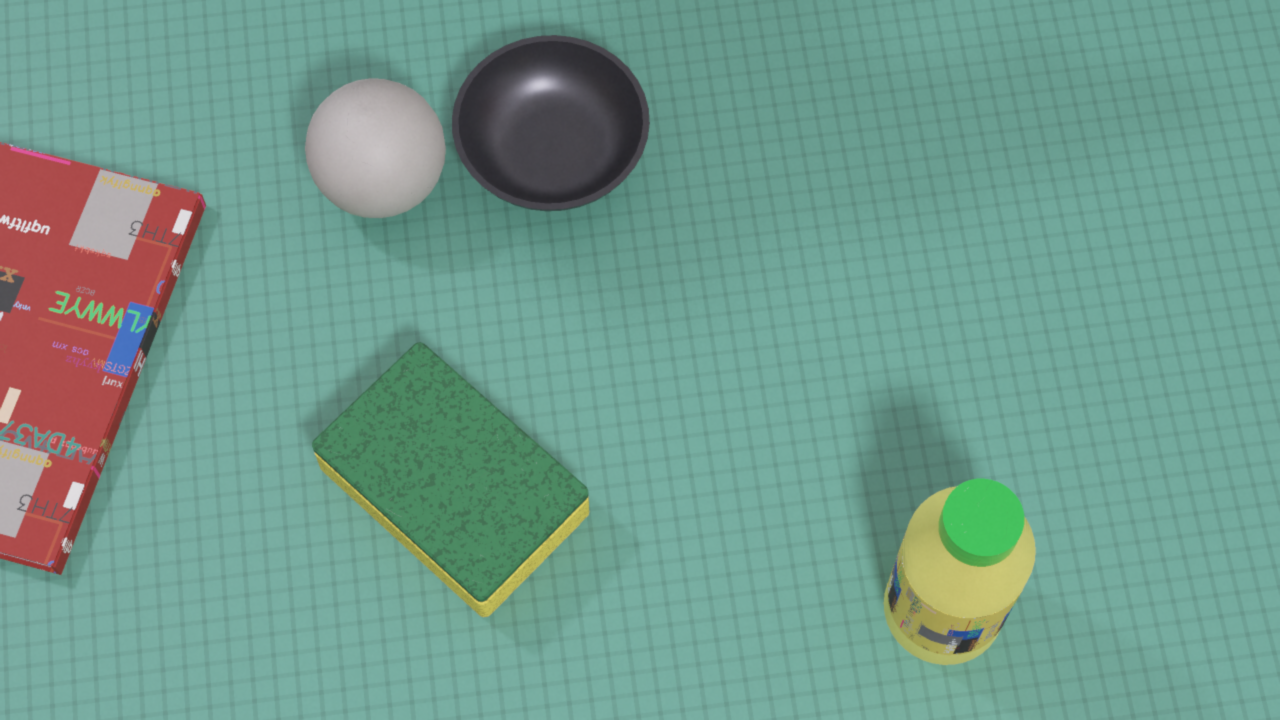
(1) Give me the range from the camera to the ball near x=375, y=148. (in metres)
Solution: roughly 0.949 metres
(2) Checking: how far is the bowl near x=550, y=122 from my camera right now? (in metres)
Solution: roughly 1.014 metres
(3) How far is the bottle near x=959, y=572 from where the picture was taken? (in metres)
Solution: roughly 0.838 metres
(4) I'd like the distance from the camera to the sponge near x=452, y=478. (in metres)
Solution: roughly 0.922 metres
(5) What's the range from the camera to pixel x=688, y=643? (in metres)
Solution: roughly 0.925 metres
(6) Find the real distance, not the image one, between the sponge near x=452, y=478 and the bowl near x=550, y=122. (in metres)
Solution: roughly 0.184 metres
